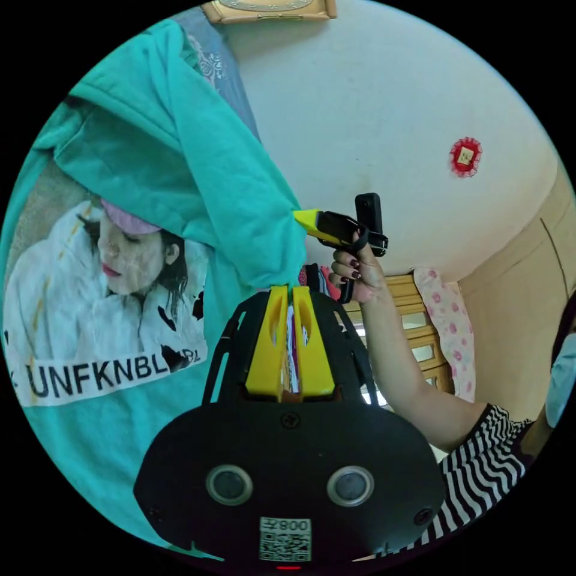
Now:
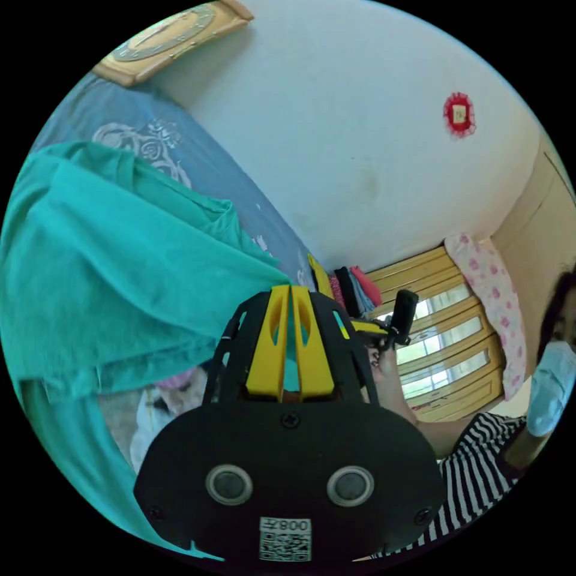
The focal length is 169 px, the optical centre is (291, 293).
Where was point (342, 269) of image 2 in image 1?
[313, 265]
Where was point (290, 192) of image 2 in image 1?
[290, 170]
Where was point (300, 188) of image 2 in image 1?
[300, 170]
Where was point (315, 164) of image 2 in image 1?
[321, 153]
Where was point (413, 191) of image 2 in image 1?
[398, 211]
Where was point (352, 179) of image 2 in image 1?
[349, 179]
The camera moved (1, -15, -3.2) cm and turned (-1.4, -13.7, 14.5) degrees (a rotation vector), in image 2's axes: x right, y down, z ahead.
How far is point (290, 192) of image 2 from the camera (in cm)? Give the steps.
Same point in image 1: (290, 170)
Lens distortion: too large to triangulate
Estimated depth ~ 76.5 cm
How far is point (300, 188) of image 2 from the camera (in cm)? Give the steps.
Same point in image 1: (300, 170)
Lens distortion: too large to triangulate
Estimated depth ~ 75.5 cm
